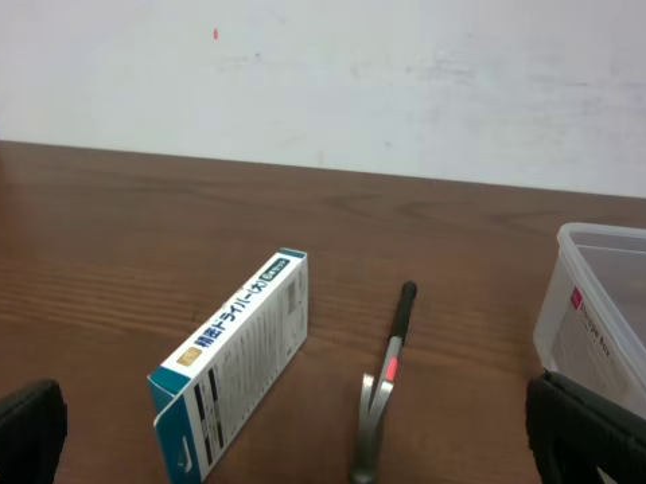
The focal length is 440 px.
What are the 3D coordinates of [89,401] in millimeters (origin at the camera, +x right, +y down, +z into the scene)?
(-153, 104, 279)

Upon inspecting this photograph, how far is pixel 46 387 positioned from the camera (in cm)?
8.3

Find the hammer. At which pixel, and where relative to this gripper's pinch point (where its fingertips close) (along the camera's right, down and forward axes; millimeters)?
(388, 377), offset (49, 59, 207)

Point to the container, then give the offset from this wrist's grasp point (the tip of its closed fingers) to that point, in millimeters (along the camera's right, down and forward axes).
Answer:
(643, 241), offset (221, -34, 205)

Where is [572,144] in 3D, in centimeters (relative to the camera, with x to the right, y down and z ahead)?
(31.7, -12.4, 56.1)

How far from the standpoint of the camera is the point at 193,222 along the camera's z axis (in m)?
0.478

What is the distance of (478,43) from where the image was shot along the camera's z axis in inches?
20.00

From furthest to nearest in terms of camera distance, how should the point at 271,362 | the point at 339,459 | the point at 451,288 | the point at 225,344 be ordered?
the point at 451,288, the point at 271,362, the point at 339,459, the point at 225,344

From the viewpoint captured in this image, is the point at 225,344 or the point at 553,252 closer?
the point at 225,344

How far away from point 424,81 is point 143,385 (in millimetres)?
455

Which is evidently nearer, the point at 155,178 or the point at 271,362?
the point at 271,362

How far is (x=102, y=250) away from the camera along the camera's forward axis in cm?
42.4

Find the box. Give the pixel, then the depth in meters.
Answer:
(236, 362), 0.243 meters

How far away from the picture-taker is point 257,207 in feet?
1.695

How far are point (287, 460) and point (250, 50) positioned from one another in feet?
1.536

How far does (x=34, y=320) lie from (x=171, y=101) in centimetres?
35.6

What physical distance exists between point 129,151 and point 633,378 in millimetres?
641

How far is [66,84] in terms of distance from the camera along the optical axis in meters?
0.590

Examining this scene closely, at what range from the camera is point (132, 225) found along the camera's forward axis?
0.468m

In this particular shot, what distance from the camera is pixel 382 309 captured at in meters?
0.376
